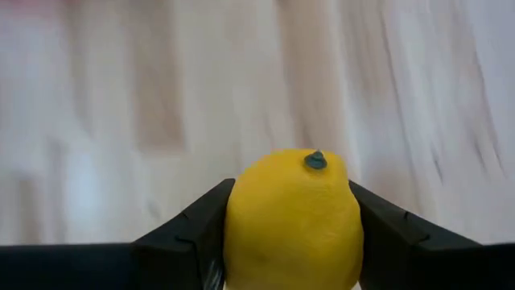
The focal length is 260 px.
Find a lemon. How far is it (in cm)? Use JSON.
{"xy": [294, 238], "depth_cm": 7.3}
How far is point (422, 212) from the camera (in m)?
0.175
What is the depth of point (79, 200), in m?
0.226
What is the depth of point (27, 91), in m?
0.242
